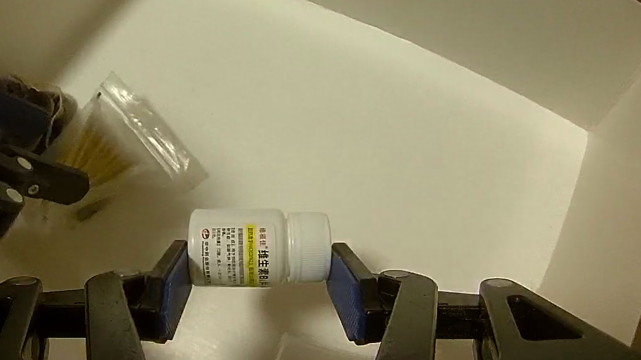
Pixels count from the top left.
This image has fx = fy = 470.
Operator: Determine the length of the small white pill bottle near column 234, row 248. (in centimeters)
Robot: 4.1 centimeters
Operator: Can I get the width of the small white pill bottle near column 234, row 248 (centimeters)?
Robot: 2.3 centimeters
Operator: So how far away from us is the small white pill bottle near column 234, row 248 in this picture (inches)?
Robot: 5.2 inches
